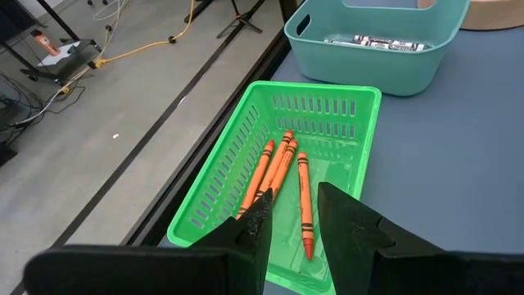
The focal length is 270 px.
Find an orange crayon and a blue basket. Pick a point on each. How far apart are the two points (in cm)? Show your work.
Orange crayon: pixel (306, 212), depth ≈ 20.7 cm
Blue basket: pixel (395, 70), depth ≈ 23.1 cm
Gap across the image ≈ 14.4 cm
Depth gap = 23.1 - 20.7 = 2.4 cm
Distance = √(gap across the image² + depth gap²) = √(14.4² + 2.4²) = 14.6 cm
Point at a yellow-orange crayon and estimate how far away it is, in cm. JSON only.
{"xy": [288, 134], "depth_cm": 25.7}
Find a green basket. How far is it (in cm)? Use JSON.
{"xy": [328, 113], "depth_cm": 23.1}
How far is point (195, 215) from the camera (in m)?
0.191
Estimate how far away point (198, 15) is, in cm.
246.0
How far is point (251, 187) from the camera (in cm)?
23.1
